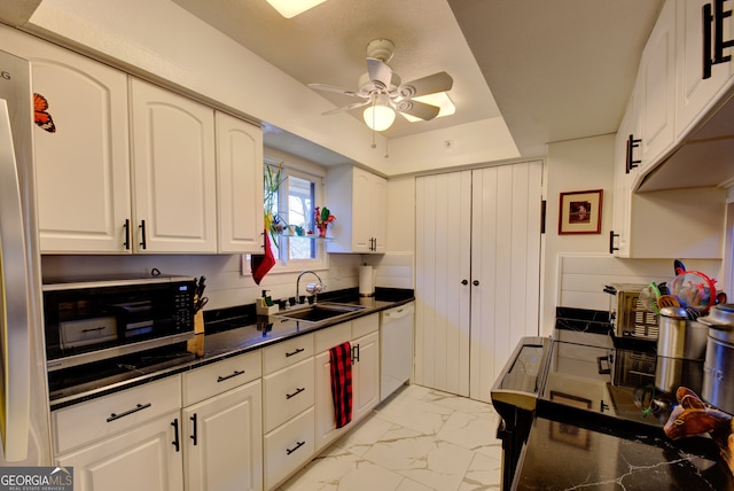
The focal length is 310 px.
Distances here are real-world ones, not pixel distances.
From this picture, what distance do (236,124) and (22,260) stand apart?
52.4 inches

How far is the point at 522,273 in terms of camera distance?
108 inches

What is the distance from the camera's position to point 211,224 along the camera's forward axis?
1697 mm

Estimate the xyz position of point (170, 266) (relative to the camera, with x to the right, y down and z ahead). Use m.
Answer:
(-1.13, 0.12, 1.76)

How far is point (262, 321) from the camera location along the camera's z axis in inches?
82.2

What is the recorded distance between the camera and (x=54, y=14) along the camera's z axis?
112 centimetres

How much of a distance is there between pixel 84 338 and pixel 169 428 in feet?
1.62

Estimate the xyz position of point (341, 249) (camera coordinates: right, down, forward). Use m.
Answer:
(-0.24, 0.04, 2.92)

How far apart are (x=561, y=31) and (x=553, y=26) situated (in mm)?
50

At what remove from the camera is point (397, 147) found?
3.27 metres

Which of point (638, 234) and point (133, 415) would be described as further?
point (638, 234)

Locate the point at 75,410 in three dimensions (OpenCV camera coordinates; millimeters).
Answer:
(-979, 552, 1032)

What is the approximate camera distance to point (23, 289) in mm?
718

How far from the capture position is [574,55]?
50.4 inches

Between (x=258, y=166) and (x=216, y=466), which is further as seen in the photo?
(x=258, y=166)

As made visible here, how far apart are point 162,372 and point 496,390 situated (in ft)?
4.45

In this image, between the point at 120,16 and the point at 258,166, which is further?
the point at 258,166

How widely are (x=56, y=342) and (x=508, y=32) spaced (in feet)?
6.62

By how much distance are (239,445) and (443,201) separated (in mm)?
2540

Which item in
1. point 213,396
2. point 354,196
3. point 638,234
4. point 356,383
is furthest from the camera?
point 354,196

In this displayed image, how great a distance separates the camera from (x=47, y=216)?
3.75 feet

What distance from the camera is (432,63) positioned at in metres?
1.95

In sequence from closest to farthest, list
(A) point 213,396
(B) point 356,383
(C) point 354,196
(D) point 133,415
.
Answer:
1. (D) point 133,415
2. (A) point 213,396
3. (B) point 356,383
4. (C) point 354,196
